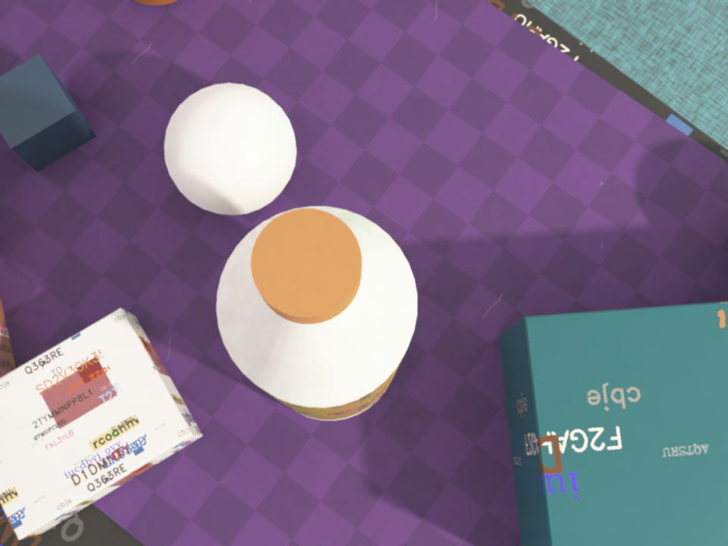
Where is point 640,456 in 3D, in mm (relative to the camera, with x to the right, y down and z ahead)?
(116, 77, 367)

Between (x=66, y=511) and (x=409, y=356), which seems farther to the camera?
(x=409, y=356)

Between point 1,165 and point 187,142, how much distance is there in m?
0.126

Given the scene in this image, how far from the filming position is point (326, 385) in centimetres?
28.2

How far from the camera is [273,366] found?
27.8 cm

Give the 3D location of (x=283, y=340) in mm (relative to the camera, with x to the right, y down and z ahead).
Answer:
(-24, 20, 264)

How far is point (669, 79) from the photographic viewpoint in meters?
1.184

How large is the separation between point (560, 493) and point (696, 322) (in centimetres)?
9.5

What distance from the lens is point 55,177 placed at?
1.516 ft

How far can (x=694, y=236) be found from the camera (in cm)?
45.9

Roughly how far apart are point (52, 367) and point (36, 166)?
112 millimetres

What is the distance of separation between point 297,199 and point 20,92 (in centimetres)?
14.7

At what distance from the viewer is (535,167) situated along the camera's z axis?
0.466m

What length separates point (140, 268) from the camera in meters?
0.452

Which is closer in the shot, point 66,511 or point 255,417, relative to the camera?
point 66,511

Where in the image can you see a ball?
[230,149]

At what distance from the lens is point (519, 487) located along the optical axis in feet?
1.377

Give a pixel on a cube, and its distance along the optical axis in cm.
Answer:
(39,114), 43.1 cm

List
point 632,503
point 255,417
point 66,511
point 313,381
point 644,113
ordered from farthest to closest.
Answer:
point 644,113, point 255,417, point 66,511, point 632,503, point 313,381
